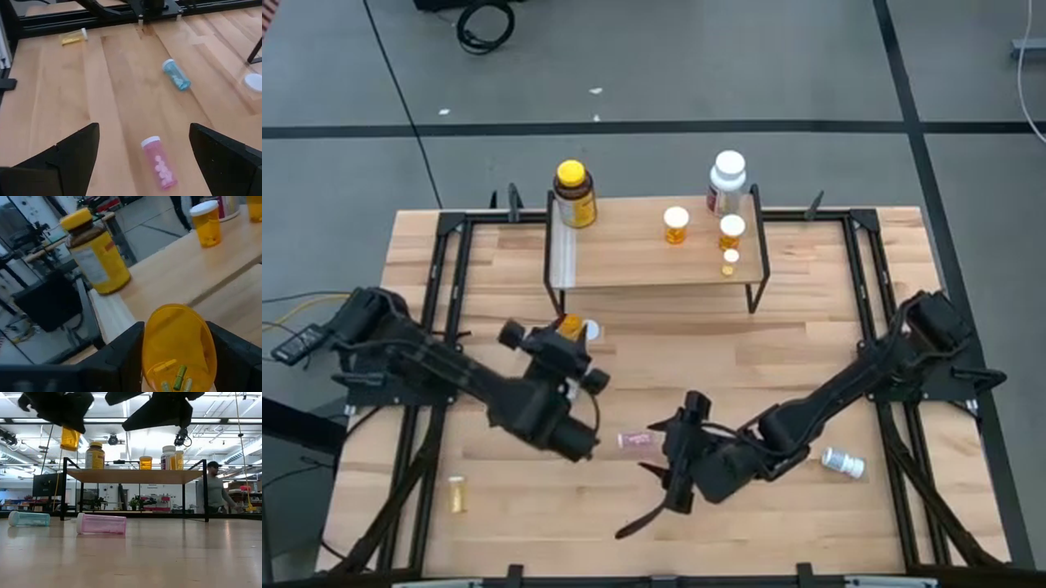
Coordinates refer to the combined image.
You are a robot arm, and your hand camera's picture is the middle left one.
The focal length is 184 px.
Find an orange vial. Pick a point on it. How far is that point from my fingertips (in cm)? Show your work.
Where the fingertips would meet: at (174, 331), depth ≈ 11.0 cm
Orange vial: at (177, 351), depth ≈ 9.2 cm
Ahead = object depth - fingertip depth = 9.2 - 11.0 = -1.8 cm
Right of the fingertips ≈ 0.0 cm
Down from the fingertips ≈ 0.7 cm
Straight-line distance = √(ahead² + right² + down²) = √((-1.8)² + 0.0² + 0.7²) = 1.9 cm
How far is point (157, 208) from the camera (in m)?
3.867
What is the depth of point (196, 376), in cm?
8.7
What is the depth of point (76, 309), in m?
2.479
